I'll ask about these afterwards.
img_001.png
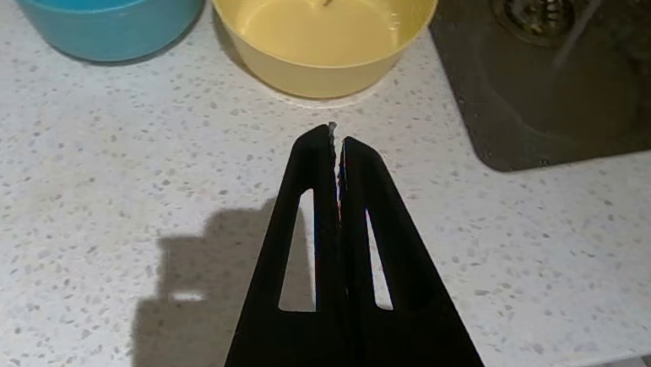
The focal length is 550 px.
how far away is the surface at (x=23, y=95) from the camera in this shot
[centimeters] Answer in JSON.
{"estimate_cm": 30.1}
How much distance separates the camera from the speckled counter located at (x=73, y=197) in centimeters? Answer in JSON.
{"estimate_cm": 27.8}
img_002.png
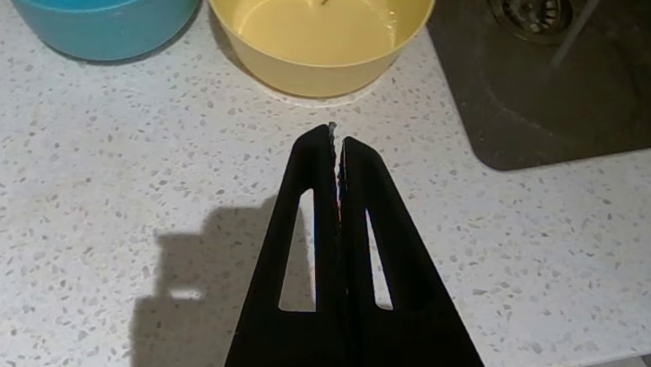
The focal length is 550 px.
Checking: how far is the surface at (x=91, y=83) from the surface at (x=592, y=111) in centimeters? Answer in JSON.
{"estimate_cm": 28.9}
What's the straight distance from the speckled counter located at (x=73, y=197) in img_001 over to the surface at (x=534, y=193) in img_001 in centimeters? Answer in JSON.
{"estimate_cm": 24.5}
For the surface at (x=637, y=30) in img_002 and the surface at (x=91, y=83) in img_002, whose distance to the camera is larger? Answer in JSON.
{"estimate": "surface at (x=637, y=30) in img_002"}
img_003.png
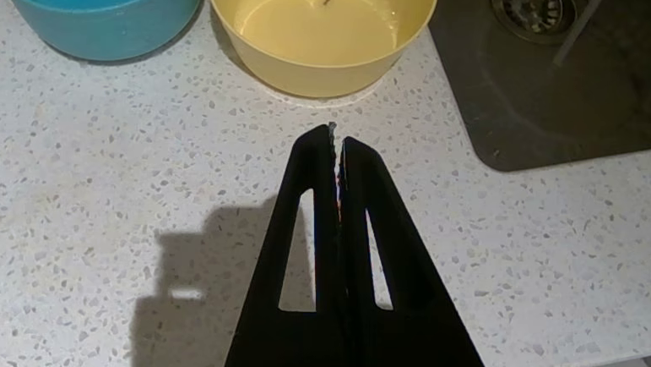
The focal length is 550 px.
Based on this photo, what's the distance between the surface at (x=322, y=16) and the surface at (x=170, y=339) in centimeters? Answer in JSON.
{"estimate_cm": 20.5}
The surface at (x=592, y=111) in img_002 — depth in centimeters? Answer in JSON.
{"estimate_cm": 32.8}
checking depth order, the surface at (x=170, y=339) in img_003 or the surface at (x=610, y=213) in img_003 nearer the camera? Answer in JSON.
{"estimate": "surface at (x=170, y=339) in img_003"}
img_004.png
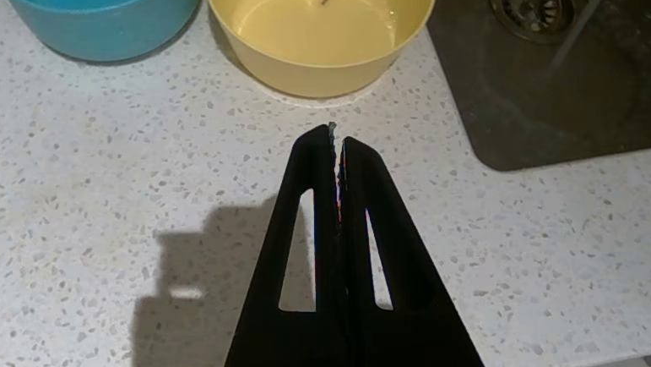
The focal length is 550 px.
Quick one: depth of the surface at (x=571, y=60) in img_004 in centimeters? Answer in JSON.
{"estimate_cm": 34.1}
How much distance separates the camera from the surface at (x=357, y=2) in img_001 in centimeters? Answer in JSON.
{"estimate_cm": 34.1}
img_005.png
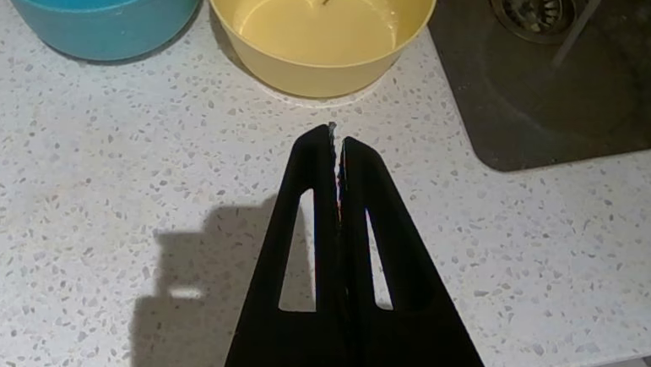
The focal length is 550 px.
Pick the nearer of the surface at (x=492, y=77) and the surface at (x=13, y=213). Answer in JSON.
{"estimate": "surface at (x=13, y=213)"}
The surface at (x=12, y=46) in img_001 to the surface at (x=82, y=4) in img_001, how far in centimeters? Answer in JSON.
{"estimate_cm": 5.0}
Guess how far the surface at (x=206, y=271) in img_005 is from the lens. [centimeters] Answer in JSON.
{"estimate_cm": 26.7}
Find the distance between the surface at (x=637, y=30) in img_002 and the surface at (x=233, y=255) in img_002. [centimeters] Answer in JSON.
{"estimate_cm": 28.6}
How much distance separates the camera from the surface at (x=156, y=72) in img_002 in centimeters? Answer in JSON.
{"estimate_cm": 31.4}
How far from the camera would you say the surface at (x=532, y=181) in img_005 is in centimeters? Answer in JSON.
{"estimate_cm": 30.6}
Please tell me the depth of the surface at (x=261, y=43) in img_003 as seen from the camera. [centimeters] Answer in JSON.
{"estimate_cm": 32.5}
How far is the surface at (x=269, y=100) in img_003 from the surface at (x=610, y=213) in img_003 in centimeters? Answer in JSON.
{"estimate_cm": 19.2}
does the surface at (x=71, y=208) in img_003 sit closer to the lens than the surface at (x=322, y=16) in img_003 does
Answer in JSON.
{"estimate": true}
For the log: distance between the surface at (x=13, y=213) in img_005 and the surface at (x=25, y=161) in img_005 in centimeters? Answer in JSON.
{"estimate_cm": 3.0}
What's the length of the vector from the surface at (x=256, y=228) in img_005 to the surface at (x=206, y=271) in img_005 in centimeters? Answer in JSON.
{"estimate_cm": 3.4}
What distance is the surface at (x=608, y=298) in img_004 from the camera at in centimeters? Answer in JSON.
{"estimate_cm": 28.0}
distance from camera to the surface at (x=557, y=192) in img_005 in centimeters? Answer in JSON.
{"estimate_cm": 30.4}
